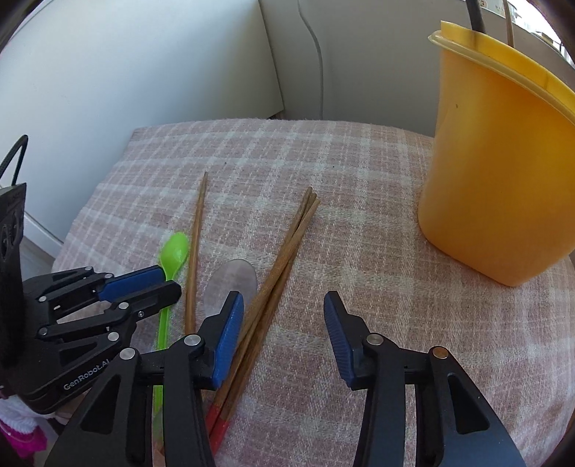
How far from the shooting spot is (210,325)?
0.09 meters

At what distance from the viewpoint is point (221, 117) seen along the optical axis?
434 millimetres

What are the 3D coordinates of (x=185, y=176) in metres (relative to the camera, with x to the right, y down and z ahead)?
(-0.112, -0.063, 0.226)

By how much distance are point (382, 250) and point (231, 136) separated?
0.21m

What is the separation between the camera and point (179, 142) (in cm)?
26.9

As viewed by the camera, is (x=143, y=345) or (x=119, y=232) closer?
(x=143, y=345)

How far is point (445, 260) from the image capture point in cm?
13.5

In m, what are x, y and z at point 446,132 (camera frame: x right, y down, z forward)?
(0.080, -0.051, 0.085)

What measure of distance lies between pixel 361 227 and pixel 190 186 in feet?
0.56

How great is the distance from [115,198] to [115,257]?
10.2cm

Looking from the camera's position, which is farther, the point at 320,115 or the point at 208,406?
the point at 320,115

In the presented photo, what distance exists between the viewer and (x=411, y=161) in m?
0.19

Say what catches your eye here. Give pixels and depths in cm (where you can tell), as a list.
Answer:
- green plastic spoon (173, 251): 16.4 cm
- clear spoon (233, 280)
- single wooden chopstick (196, 229): 18.0 cm
- tall yellow tub (501, 178)

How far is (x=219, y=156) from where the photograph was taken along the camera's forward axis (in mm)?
233

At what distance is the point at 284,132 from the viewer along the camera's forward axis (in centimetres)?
23.8

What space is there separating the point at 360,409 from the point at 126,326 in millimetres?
140

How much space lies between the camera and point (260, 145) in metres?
0.23

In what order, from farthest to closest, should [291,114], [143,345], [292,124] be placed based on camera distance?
[291,114] → [292,124] → [143,345]
